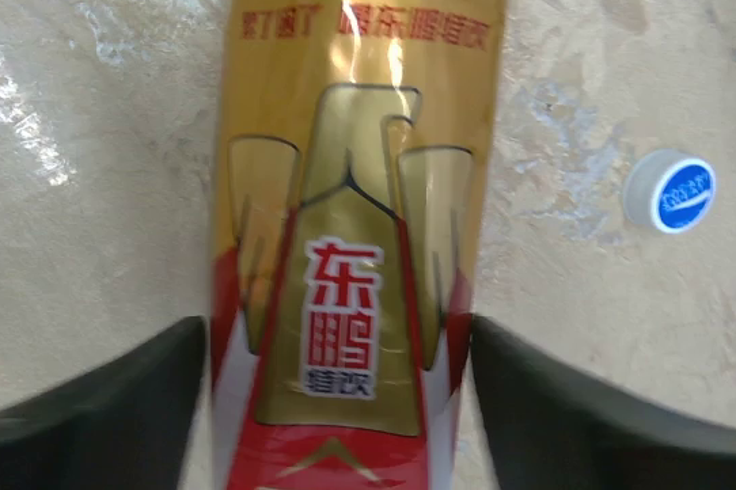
How far would my fingertips travel in a straight line to get to the white cap located at (670, 192)? Answer in a sentence.
Answer: The white cap located at (670, 192) is 13.8 cm away.
From fingertips to the bottle located at (364, 35), what's the distance? Tell me briefly.
Answer: Looks like 7.9 cm.
